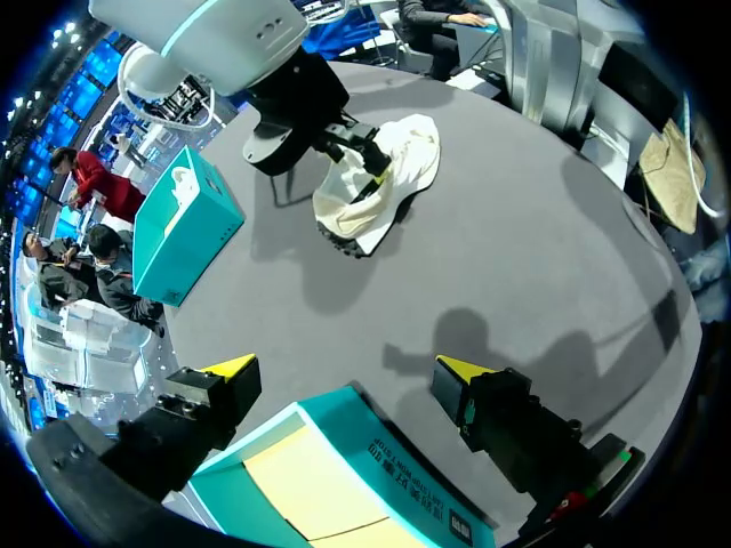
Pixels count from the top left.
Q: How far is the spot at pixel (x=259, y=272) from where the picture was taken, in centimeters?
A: 43.2 centimeters
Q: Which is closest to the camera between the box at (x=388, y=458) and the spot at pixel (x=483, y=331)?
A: The box at (x=388, y=458)
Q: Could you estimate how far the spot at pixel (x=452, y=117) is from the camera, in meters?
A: 0.405 meters
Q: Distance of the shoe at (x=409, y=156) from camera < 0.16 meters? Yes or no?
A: No
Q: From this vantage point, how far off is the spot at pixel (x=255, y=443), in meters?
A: 0.219 meters
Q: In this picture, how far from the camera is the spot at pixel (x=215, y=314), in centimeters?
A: 44.2 centimeters
